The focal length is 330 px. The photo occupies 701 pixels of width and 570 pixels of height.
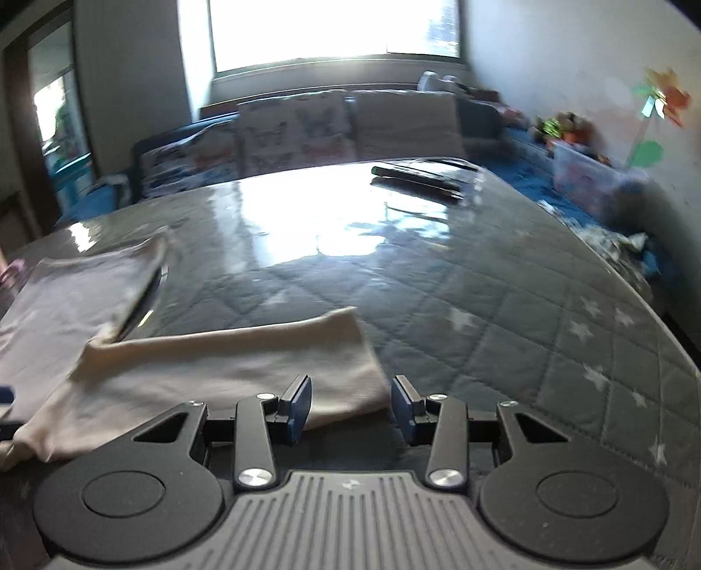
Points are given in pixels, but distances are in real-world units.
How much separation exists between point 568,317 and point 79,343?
0.438 meters

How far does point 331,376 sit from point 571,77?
196.8cm

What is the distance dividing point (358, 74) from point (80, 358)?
262.4 cm

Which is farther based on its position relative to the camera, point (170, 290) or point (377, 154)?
point (377, 154)

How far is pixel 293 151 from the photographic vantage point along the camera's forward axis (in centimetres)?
158.4

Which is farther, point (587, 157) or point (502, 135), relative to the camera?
point (502, 135)

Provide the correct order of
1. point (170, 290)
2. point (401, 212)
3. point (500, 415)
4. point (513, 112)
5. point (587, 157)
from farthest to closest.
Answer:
point (513, 112) > point (587, 157) > point (401, 212) > point (170, 290) > point (500, 415)

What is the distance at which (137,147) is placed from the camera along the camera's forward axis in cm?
152.7

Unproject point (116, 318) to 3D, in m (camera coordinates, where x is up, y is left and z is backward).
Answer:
(-0.013, 0.219, -0.250)

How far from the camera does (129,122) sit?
149.3 centimetres

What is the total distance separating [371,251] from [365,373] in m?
0.165

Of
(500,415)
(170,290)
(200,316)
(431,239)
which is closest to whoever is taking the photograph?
(500,415)

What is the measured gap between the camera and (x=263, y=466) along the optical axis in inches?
2.37

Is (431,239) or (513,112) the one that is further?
(513,112)

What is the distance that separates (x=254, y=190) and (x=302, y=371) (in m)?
0.404

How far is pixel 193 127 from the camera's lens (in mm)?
1549

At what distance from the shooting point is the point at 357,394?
0.177m

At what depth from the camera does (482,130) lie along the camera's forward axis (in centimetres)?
167.8

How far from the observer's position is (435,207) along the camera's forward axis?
39.2cm

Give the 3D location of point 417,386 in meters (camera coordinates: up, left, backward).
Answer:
(-0.049, -0.040, -0.192)

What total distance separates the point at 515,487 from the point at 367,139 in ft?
6.057

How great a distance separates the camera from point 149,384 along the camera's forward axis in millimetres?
188

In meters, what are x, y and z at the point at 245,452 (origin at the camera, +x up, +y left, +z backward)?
(-0.032, 0.023, -0.065)
